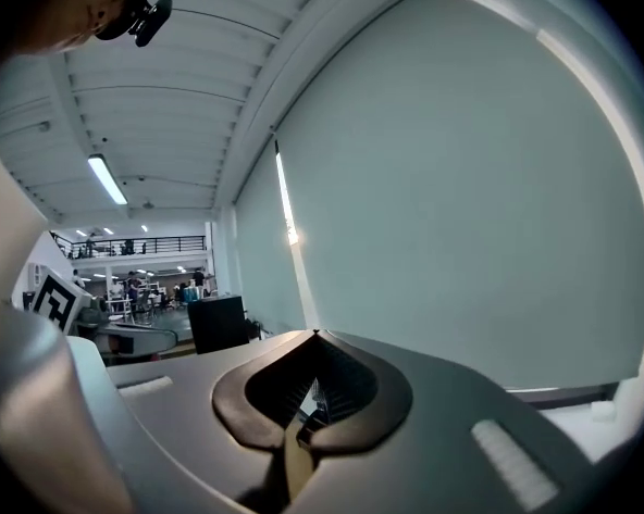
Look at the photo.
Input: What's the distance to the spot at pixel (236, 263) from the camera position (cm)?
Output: 251.5
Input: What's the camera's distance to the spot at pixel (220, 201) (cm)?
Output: 254.7
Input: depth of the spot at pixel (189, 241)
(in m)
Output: 4.707
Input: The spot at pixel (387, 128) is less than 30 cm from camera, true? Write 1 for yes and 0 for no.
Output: 0
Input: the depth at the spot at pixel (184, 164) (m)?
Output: 1.674
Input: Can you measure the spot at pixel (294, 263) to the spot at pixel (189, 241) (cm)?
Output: 557.1
